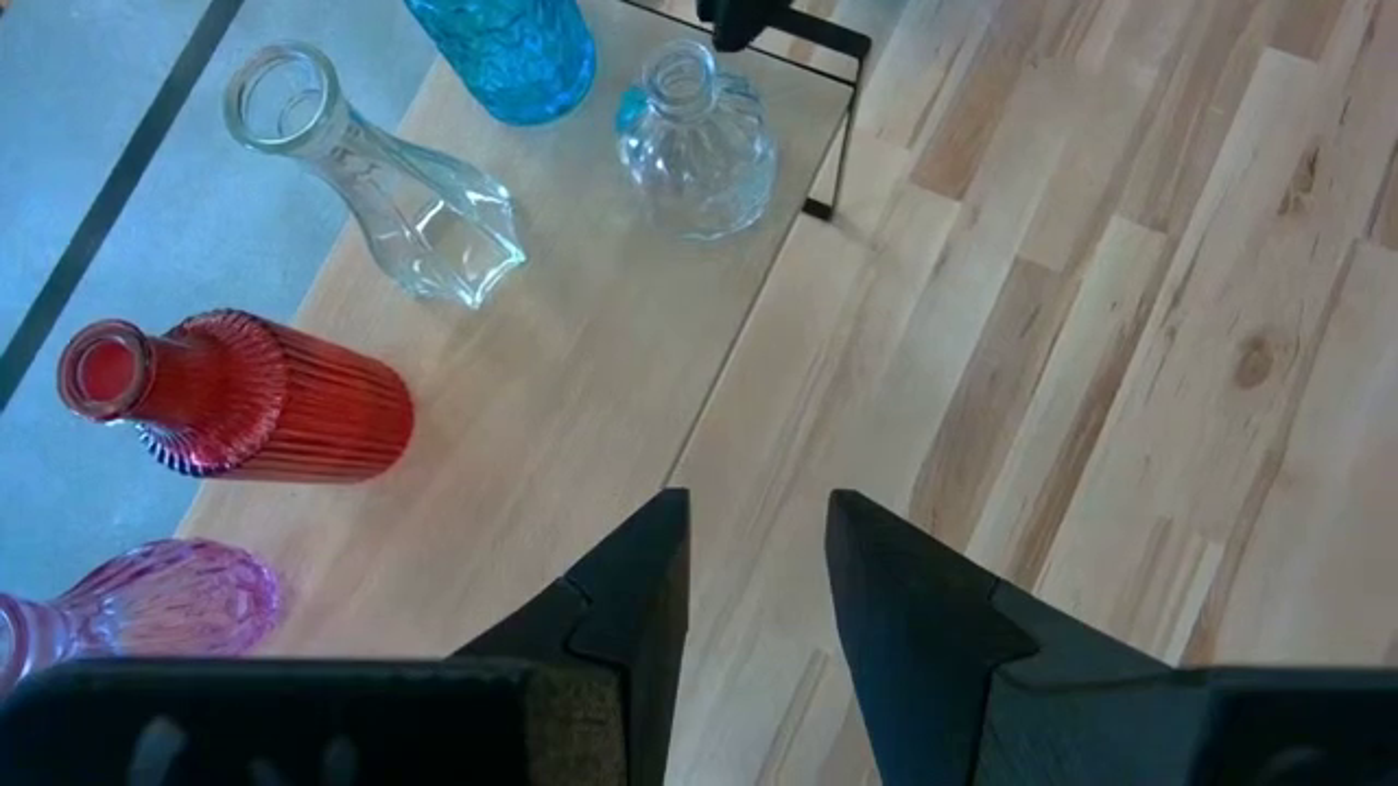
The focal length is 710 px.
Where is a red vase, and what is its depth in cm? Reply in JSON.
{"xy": [254, 402], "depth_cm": 23.2}
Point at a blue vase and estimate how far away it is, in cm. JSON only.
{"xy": [516, 46], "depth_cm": 28.7}
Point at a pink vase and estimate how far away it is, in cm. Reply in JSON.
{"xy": [182, 599], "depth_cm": 26.2}
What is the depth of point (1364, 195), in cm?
43.2
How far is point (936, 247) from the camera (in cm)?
45.7
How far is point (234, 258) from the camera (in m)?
1.449
